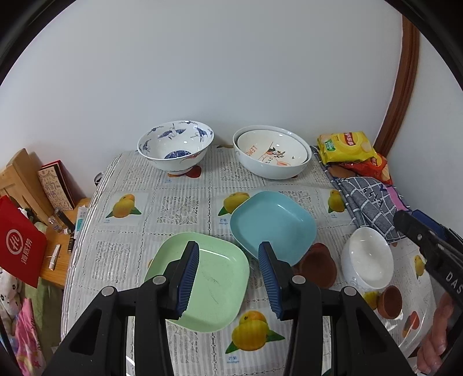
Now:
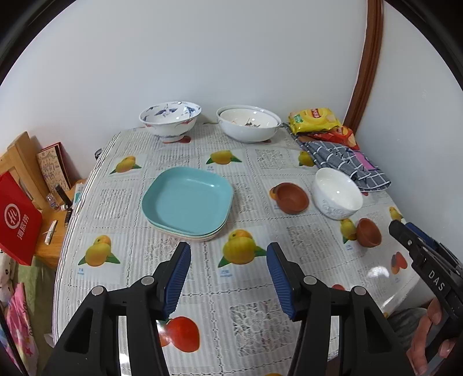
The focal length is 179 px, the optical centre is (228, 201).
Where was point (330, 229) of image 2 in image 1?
hidden
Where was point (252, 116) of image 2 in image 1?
[276, 141]
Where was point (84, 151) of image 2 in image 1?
[85, 171]
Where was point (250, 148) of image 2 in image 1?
[272, 189]
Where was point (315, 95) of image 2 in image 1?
[347, 113]
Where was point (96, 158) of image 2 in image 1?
[96, 185]
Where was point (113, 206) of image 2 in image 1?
[110, 265]
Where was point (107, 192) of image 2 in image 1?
[103, 245]
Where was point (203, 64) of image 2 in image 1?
[216, 74]
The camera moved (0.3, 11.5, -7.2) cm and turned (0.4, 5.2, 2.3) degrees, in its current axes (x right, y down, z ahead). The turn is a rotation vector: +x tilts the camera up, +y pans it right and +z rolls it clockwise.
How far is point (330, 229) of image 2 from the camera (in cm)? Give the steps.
In image 1: hidden, so can't triangulate
Depth by eye: about 31.4 cm
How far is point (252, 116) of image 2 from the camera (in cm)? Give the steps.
In image 1: (276, 141)
Lens distortion: too large to triangulate
Depth by eye: about 54.9 cm
